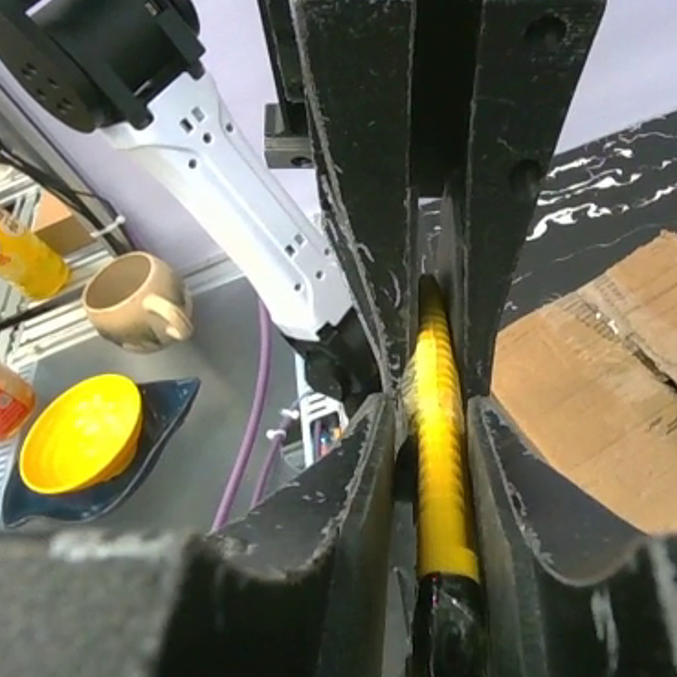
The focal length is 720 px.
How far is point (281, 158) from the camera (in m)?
0.198
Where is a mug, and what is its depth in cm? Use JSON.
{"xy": [134, 301], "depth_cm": 72.8}
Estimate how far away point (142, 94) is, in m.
0.404
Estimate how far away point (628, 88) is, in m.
0.824
